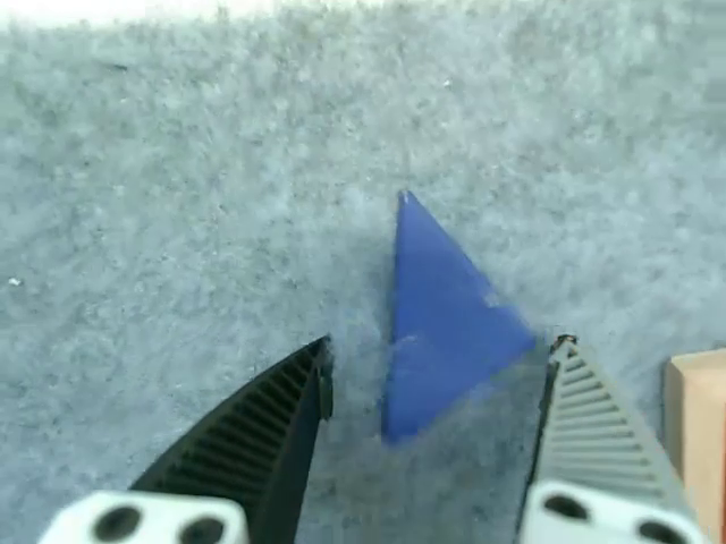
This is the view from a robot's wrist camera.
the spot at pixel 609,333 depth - 12 cm
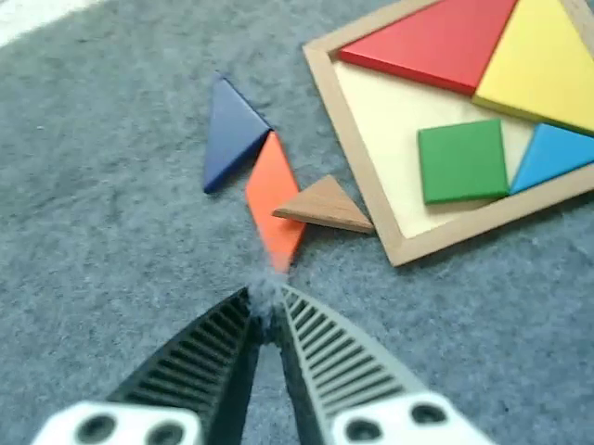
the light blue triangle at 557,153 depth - 17 cm
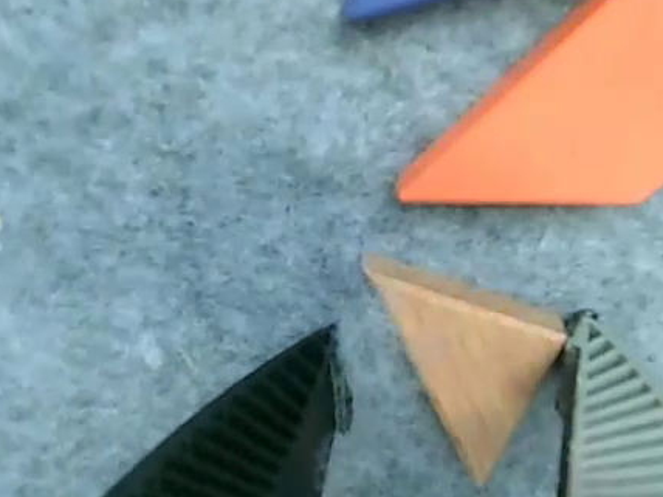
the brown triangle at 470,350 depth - 11 cm
